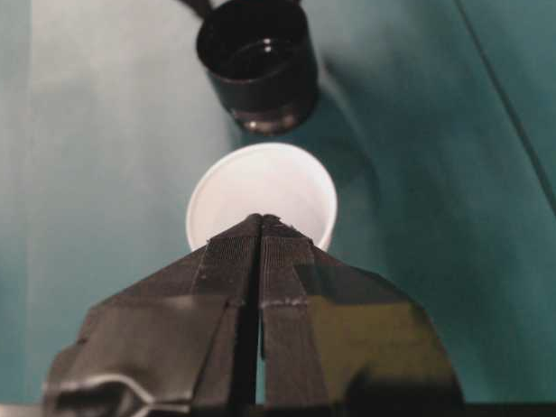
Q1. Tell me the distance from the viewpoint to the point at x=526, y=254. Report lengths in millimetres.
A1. 313 mm

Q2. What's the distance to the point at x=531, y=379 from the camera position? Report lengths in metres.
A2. 0.282 m

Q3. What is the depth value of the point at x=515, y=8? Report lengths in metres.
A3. 0.392 m

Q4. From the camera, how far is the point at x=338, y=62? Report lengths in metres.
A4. 0.404 m

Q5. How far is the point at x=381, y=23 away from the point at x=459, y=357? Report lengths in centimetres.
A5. 24.5 cm

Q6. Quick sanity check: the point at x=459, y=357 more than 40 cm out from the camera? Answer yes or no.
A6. no

